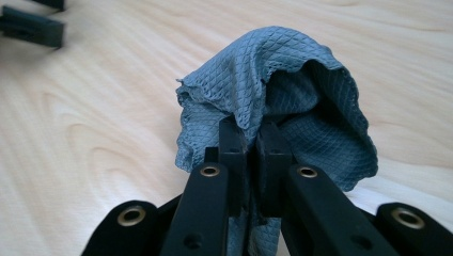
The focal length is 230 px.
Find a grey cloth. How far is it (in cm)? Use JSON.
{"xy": [276, 76], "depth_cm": 9.6}
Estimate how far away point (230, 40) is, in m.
0.188
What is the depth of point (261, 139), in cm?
8.1
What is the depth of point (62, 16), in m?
0.237
